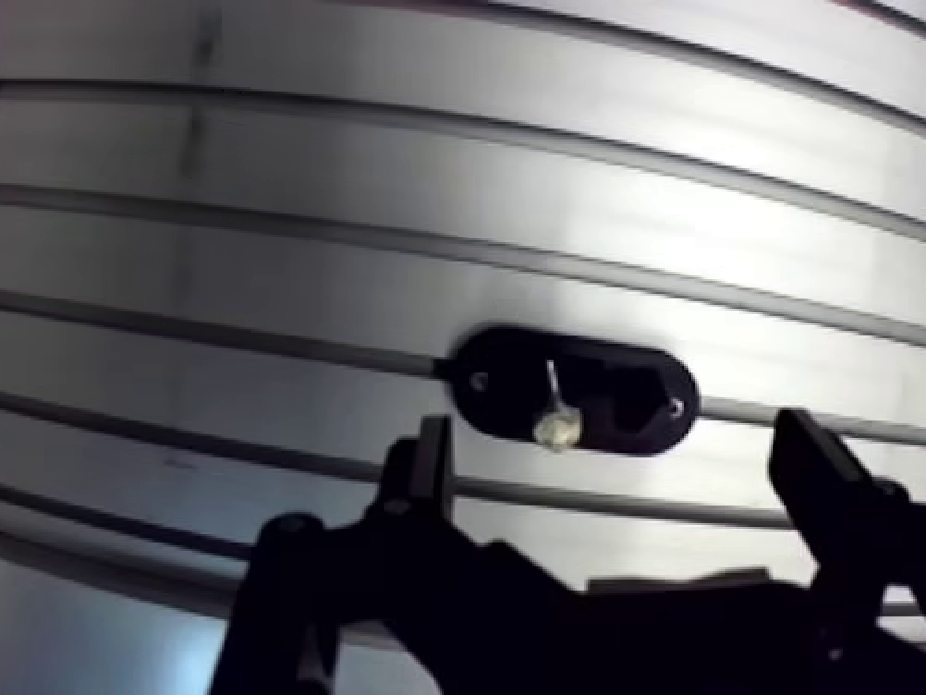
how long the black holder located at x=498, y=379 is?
Roughly 11.4 cm.

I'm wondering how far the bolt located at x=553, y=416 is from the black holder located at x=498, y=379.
They're about 4.1 cm apart.

